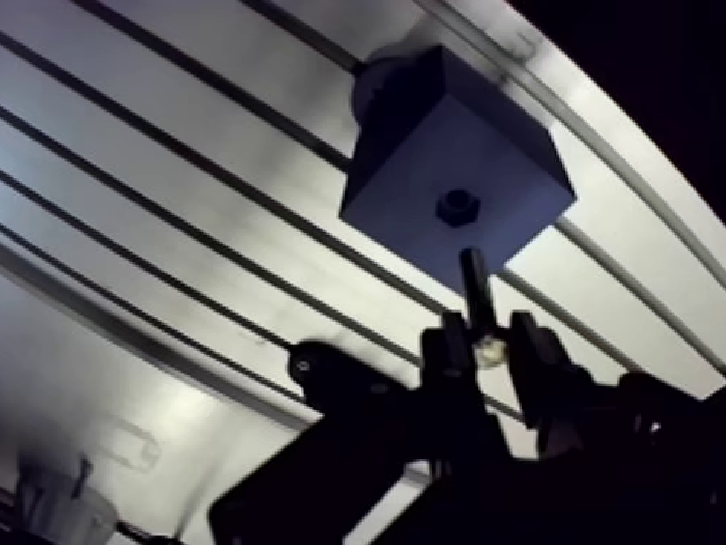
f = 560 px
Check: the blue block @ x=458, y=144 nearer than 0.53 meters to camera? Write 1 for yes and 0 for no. 1
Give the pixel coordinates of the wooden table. I can't tell, because I don't see any wooden table.
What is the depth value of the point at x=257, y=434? About 0.470 meters.
